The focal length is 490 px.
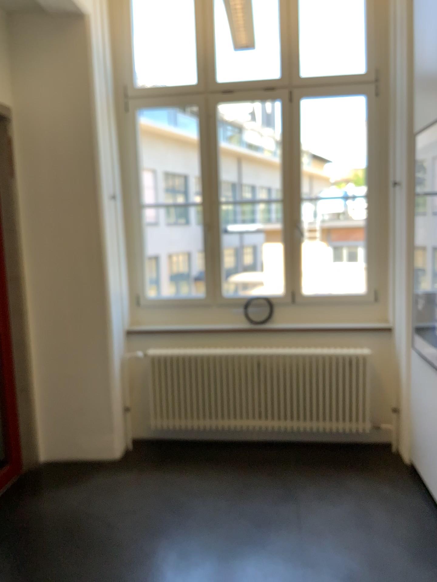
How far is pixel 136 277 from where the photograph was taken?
3918mm

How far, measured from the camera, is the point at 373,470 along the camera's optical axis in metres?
3.24

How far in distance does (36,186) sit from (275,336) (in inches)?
78.8

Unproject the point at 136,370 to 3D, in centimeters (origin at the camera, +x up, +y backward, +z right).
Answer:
(-64, -369, -60)

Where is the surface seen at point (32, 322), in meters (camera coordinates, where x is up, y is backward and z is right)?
(-0.26, -3.41, -1.28)

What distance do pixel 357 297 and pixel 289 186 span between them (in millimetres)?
1002

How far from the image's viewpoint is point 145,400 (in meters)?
3.72

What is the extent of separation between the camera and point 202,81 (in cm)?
362

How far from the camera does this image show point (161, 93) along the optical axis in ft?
12.3

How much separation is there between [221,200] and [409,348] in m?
1.72

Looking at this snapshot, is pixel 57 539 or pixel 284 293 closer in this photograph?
pixel 57 539

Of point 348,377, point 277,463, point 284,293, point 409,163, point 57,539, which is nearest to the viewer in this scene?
point 57,539

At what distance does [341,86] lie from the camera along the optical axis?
3623mm

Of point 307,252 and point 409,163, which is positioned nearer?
point 409,163

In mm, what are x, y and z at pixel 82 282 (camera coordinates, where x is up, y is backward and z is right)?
(19, -3434, -941)

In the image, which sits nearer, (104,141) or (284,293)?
(104,141)

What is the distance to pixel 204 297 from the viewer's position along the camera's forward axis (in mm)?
3916

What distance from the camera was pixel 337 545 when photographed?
250 cm

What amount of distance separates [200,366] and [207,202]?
1.24 m

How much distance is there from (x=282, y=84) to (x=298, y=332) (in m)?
1.84

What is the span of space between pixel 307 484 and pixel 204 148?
2.47 meters

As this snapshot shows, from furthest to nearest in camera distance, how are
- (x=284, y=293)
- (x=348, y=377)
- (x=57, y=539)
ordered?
(x=284, y=293) > (x=348, y=377) > (x=57, y=539)

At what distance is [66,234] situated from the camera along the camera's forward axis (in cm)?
341
